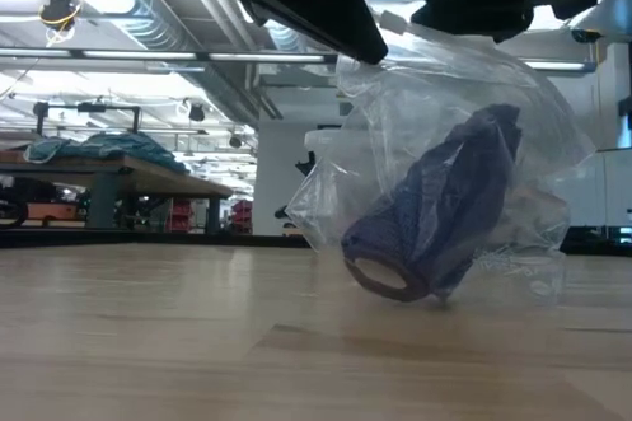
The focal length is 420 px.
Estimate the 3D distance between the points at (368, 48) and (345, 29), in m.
0.016
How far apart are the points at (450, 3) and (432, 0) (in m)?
0.009
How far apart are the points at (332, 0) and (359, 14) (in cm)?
1.5
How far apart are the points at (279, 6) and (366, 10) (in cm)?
4.5
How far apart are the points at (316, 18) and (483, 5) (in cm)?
8.5
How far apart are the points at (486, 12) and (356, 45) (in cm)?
9.8
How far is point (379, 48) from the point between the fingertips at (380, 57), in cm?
0.7
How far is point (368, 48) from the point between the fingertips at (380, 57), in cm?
1.1
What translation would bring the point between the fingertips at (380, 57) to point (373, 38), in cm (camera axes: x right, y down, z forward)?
-0.4, -0.7, -0.9
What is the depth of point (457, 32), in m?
0.264
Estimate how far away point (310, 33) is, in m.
0.229
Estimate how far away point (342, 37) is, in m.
0.215
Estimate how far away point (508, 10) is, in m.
0.264
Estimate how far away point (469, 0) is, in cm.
21.0
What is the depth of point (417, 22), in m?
0.254
